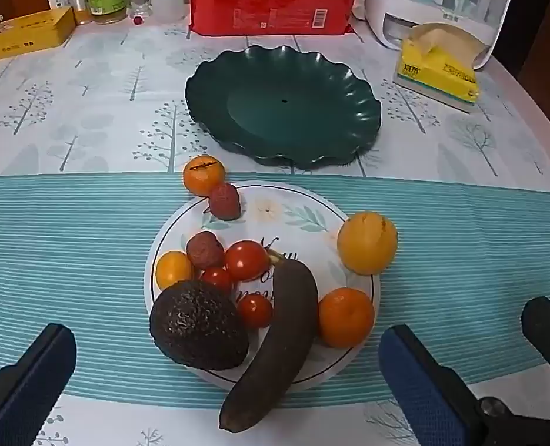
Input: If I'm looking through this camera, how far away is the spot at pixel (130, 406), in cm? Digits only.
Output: 22.6
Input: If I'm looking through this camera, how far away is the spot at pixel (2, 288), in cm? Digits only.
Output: 25.9
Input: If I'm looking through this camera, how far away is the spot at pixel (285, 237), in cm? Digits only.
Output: 33.1
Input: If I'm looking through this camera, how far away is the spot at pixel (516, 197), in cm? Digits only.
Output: 40.8
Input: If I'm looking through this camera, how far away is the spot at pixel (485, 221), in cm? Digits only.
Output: 37.5
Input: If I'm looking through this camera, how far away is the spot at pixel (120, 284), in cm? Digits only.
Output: 28.3
